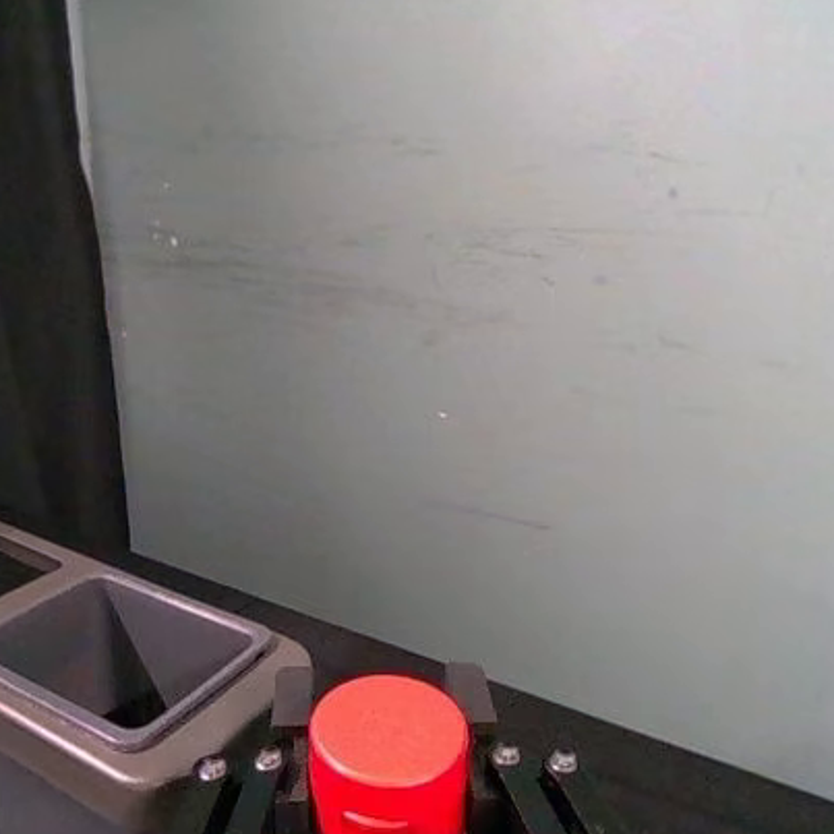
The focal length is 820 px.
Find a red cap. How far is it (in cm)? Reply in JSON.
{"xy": [388, 735], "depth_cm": 13.2}
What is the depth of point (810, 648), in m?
0.64
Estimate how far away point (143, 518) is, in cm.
101.8
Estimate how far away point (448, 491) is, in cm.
77.7
